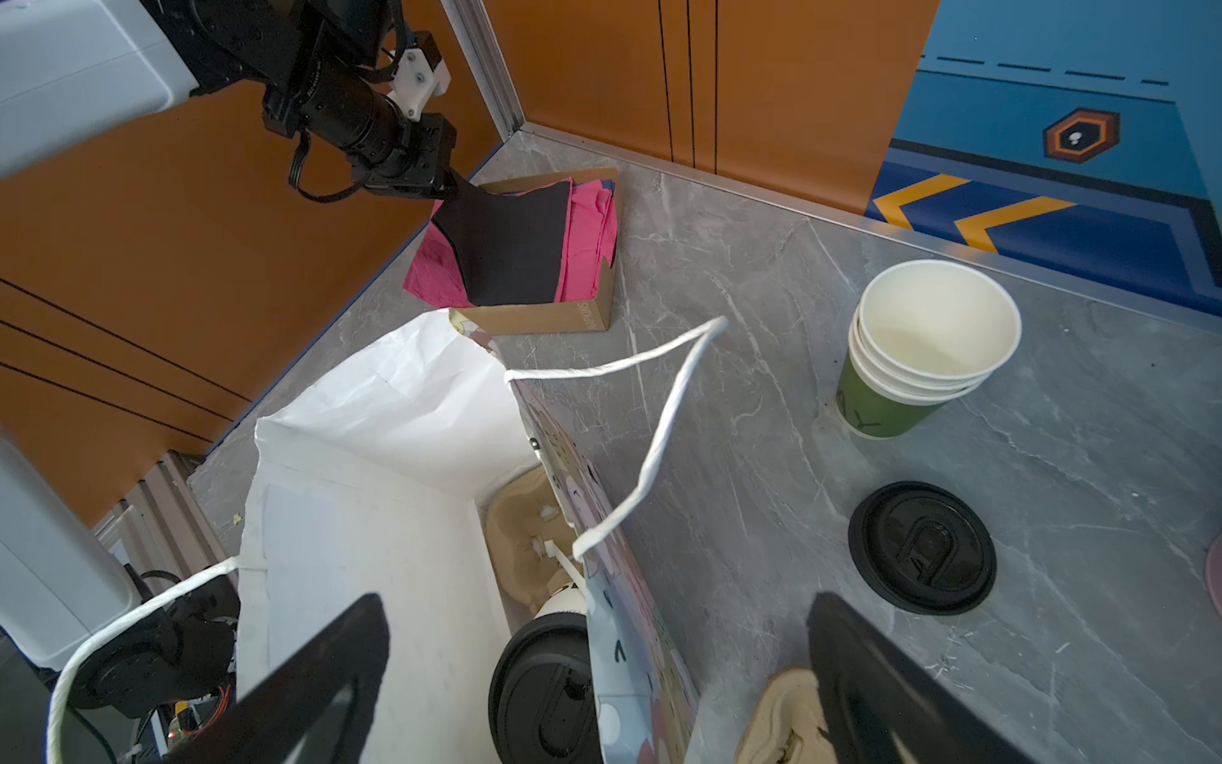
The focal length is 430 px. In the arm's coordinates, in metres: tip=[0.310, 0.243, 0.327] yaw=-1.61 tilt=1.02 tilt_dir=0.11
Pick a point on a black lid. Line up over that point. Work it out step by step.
Black lid: pixel (918, 539)
Spot straight below the gripper: (688, 641)
Offset right in the picture ~ 0.178 m
Offset up in the picture ~ 0.061 m
Picture right, in the arm's axes = (cos(yaw), sin(yaw)) = (cos(-1.61), sin(-1.61)) = (-0.039, -0.999)
Picture up, in the arm's axes = (-sin(yaw), cos(yaw)) = (0.999, -0.039)
Move = offset right * picture right + offset up * picture up = 0.178 * (-0.039, -0.999) + 0.061 * (0.999, -0.039) = (0.054, -0.180) m
New position = tip + move = (0.310, 0.243) + (0.054, -0.180) = (0.364, 0.063) m
Length of the move = sqrt(0.054**2 + (-0.180)**2) = 0.188 m
Lined up before moving (within 0.02 m)? 0.188 >= 0.02, so no
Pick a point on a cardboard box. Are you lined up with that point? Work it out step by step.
Cardboard box: pixel (554, 316)
Spot straight below the gripper: (688, 641)
Offset right in the picture ~ -0.122 m
Offset up in the picture ~ 0.303 m
Picture right, in the arm's axes = (cos(yaw), sin(yaw)) = (cos(-1.61), sin(-1.61)) = (-0.039, -0.999)
Picture up, in the arm's axes = (-sin(yaw), cos(yaw)) = (0.999, -0.039)
Move = offset right * picture right + offset up * picture up = -0.122 * (-0.039, -0.999) + 0.303 * (0.999, -0.039) = (0.307, 0.110) m
New position = tip + move = (0.310, 0.243) + (0.307, 0.110) = (0.617, 0.353) m
Length of the move = sqrt(0.307**2 + 0.110**2) = 0.326 m
Lined up (within 0.02 m)? 0.326 >= 0.02, so no
